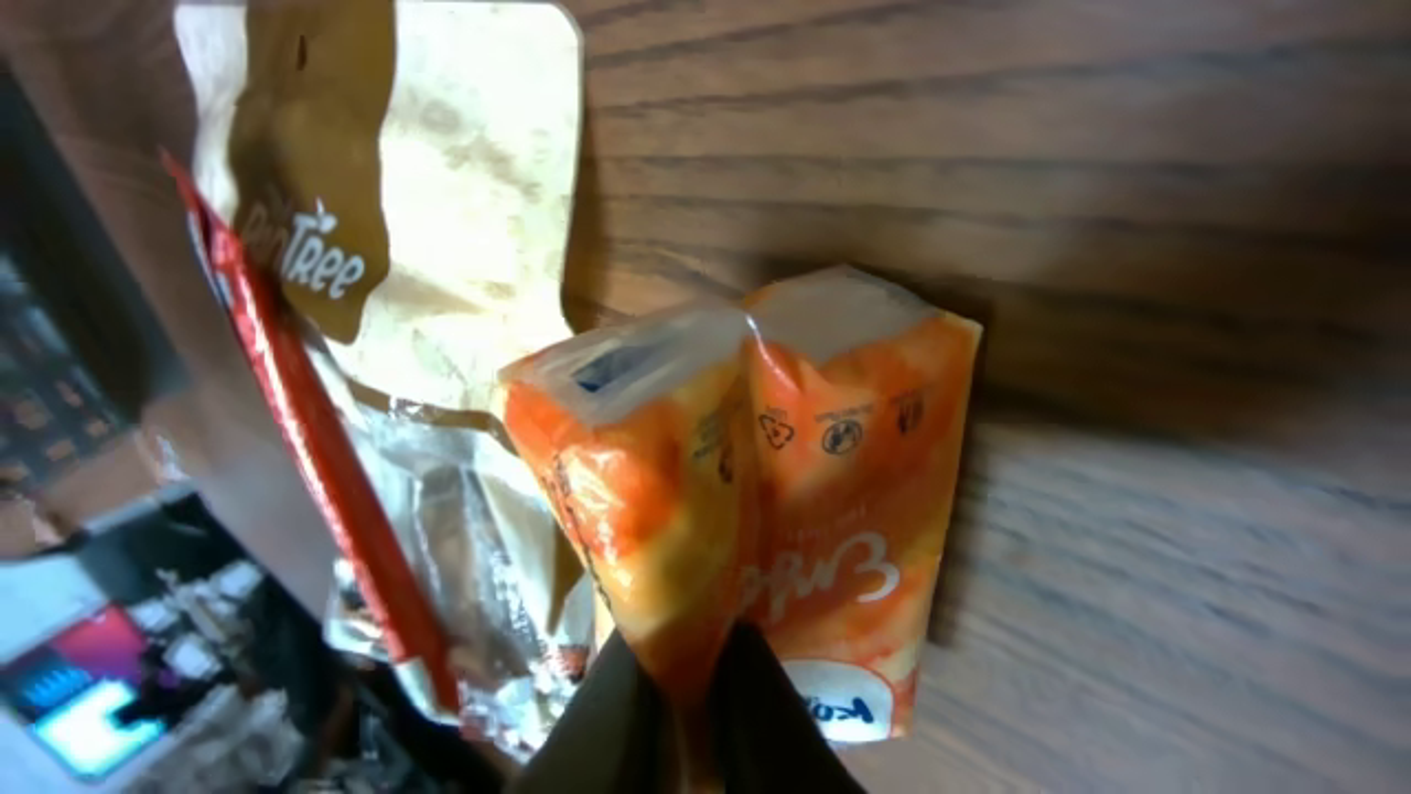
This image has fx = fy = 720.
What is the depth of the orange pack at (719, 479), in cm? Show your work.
True size ≈ 4.8 cm
Opposite edges: (677, 698), (755, 293)
Apparent size = √((755 - 677)² + (698 - 293)²) = 412 px
Distance from the camera = focal length · true size / apparent size = 720 · 4.8 / 412 = 8.4 cm
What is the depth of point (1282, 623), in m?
0.08
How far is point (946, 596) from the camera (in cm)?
11.2
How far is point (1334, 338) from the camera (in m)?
0.06
